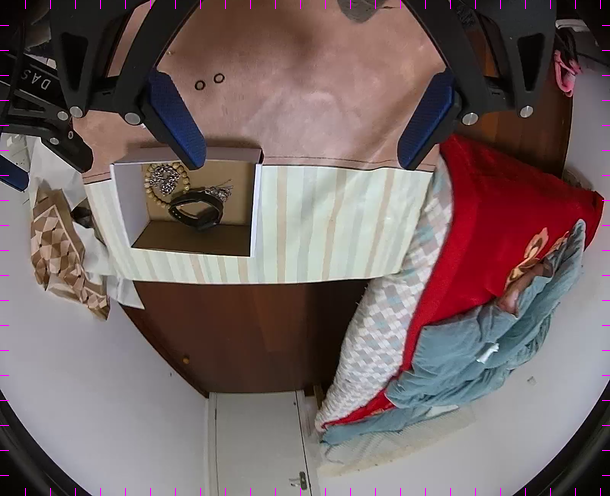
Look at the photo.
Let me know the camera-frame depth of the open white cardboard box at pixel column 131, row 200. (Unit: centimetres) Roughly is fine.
Relative to the camera, the open white cardboard box at pixel column 131, row 200 sits at a depth of 25 cm.
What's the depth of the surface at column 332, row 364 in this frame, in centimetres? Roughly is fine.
The surface at column 332, row 364 has a depth from the camera of 161 cm.
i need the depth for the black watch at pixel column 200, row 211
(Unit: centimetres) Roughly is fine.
The depth of the black watch at pixel column 200, row 211 is 32 cm.
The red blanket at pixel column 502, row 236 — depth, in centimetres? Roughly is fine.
The image puts the red blanket at pixel column 502, row 236 at a depth of 34 cm.
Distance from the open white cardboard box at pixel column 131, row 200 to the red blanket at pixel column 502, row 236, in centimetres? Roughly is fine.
The distance from the red blanket at pixel column 502, row 236 to the open white cardboard box at pixel column 131, row 200 is 64 cm.
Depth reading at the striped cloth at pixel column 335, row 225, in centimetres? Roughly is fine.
In camera coordinates, the striped cloth at pixel column 335, row 225 has a depth of 36 cm.
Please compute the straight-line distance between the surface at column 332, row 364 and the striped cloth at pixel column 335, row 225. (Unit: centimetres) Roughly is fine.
The direct distance between the surface at column 332, row 364 and the striped cloth at pixel column 335, row 225 works out to 161 cm.
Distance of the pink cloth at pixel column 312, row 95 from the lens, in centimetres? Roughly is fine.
From the look of it, the pink cloth at pixel column 312, row 95 is 25 cm from the camera.
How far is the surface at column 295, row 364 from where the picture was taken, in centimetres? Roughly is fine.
Looking through the camera, the surface at column 295, row 364 is about 154 cm away.
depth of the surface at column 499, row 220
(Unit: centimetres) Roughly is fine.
The surface at column 499, row 220 has a depth from the camera of 32 cm.
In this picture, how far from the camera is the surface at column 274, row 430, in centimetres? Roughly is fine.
The surface at column 274, row 430 appears at a camera distance of 155 cm.
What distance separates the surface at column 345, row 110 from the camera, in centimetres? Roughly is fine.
The depth at the surface at column 345, row 110 is 26 cm.
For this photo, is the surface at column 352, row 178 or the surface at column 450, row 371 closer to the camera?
When the surface at column 352, row 178 and the surface at column 450, row 371 are compared by distance to the camera, the closer is the surface at column 352, row 178.
